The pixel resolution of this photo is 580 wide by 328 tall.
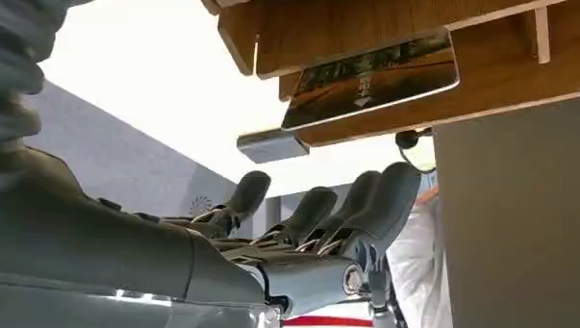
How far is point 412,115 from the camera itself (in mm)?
149

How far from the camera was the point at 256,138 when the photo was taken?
17.93 inches

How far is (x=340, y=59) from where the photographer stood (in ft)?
0.474

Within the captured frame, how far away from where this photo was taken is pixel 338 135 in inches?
6.30

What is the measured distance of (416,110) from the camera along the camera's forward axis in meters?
0.149
